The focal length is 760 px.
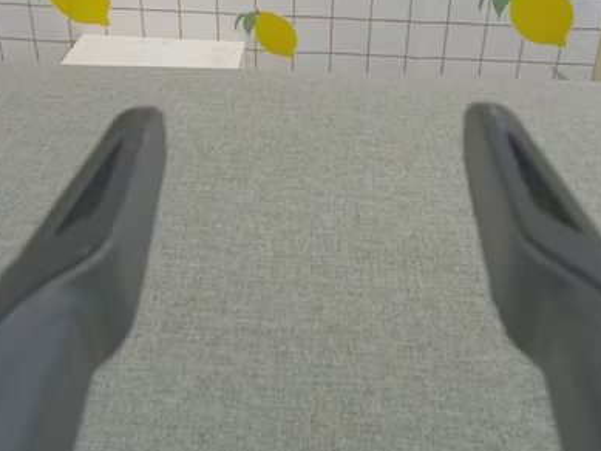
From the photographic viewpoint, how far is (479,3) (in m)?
0.918

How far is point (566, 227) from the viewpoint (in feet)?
0.319

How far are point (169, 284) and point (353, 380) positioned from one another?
0.079 meters

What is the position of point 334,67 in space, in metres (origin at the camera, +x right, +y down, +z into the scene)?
(0.042, -0.209, 0.984)

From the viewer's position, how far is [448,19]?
93.4 centimetres

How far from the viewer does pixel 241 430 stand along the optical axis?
24.9cm

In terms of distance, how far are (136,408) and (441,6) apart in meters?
0.780

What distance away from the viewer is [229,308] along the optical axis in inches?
11.32

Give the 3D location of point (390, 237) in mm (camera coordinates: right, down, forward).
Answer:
(36, 4, 320)

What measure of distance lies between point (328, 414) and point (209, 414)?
0.037 metres

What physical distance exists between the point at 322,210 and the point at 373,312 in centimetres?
6.2

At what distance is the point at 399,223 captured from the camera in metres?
0.327

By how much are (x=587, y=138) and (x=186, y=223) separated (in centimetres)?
21.4

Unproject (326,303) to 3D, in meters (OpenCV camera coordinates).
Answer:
(0.009, 0.027, 0.290)

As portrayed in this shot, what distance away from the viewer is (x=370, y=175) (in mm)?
355

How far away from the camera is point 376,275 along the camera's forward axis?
0.302m

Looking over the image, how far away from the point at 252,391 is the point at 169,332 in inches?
1.52

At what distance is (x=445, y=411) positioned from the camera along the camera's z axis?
0.256 m
